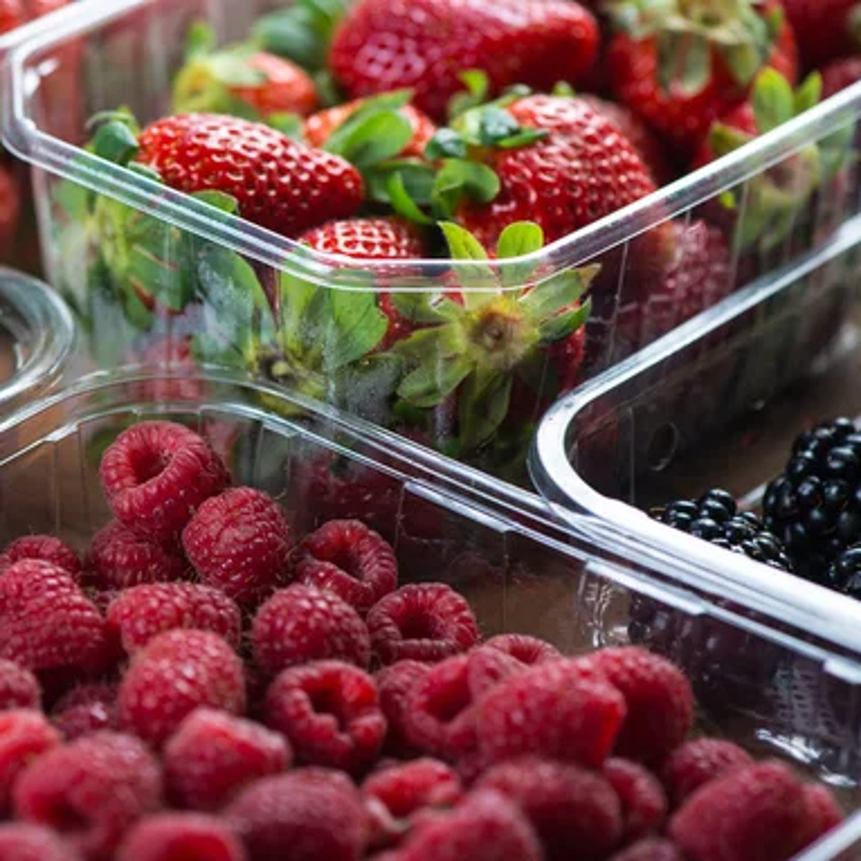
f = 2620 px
1. Estimate how far the red raspberry seen at <91, 792> lies from the blackberry seen at <724, 527> in the physical scene.
It's about 13.3 centimetres.
2. closest to cam between the spot at <52, 304> and the red raspberry seen at <91, 792>?
Looks like the red raspberry seen at <91, 792>.
3. Any idea how far the spot at <41, 466> is from the spot at <39, 491>?
They're about 0.4 centimetres apart.
4. Estimate the distance from the camera to the blackberry seen at <724, 527>.
Maybe 41.5 centimetres.
5. Is the spot at <668, 32> or is the spot at <39, 491> the farther one from the camera?
Probably the spot at <668, 32>.
6. From where this photo was taken, how far away is the spot at <41, 466>?
Roughly 42.2 centimetres from the viewpoint.
7. how far apart the spot at <668, 32> and the spot at <52, 304>
Roughly 12.6 centimetres.
